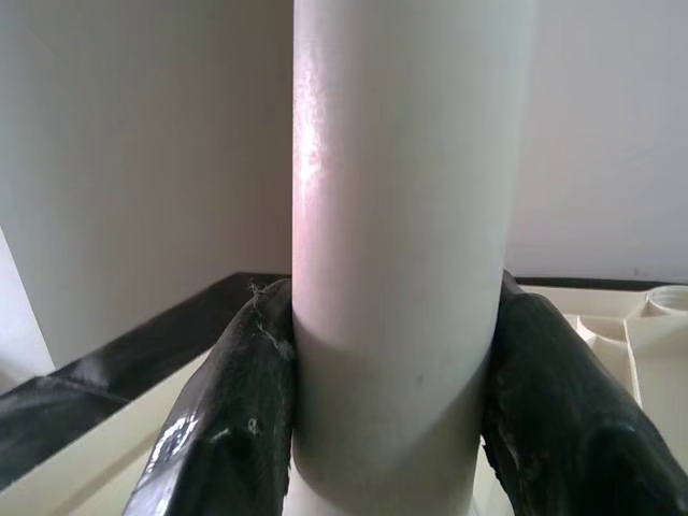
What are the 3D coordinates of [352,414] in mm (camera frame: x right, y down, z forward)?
(1, 25, 69)

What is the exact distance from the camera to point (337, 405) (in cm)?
7.0

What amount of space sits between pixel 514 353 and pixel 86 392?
0.425 metres

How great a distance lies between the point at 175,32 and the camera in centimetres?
78.6

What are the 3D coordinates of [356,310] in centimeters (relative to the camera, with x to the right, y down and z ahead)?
(0.2, 0.8, 6.5)

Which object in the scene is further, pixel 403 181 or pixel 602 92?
pixel 602 92

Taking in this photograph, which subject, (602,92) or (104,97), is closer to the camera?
(602,92)

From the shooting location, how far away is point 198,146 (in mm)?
807

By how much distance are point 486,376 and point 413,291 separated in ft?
0.072

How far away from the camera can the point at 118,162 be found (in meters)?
0.826

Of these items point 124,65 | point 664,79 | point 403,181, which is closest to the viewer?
point 403,181

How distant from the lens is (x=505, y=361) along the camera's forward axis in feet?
0.219

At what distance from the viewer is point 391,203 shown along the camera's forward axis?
0.200 ft

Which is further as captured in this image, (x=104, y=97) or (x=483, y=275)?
(x=104, y=97)

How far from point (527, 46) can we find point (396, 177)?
2.7 centimetres

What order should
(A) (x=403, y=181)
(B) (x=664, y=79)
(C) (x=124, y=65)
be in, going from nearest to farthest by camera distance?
(A) (x=403, y=181) < (B) (x=664, y=79) < (C) (x=124, y=65)

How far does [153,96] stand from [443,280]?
88.0 cm

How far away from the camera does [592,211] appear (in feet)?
1.446

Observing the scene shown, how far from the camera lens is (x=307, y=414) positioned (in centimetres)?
7.5

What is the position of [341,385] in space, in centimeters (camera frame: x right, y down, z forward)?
(-0.1, 2.1, 6.9)

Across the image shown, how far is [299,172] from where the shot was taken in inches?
2.76

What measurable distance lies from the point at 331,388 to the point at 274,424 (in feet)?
0.036

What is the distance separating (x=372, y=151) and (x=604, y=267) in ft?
1.528
